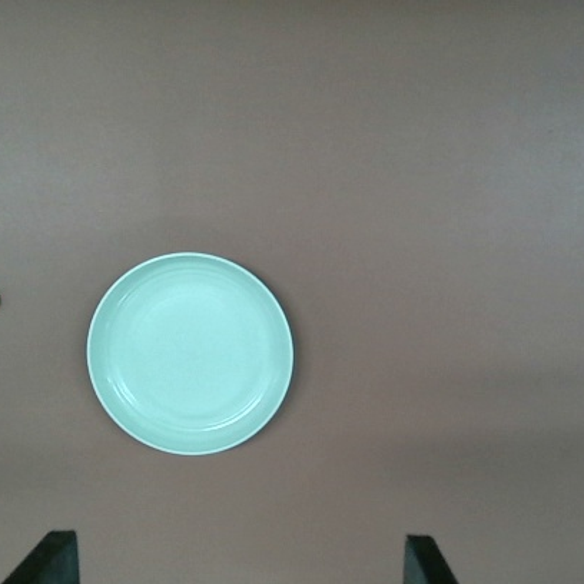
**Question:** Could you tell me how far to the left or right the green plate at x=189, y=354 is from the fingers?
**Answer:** left 7.8 centimeters

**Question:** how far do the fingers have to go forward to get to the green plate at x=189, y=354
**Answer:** 39.5 centimeters

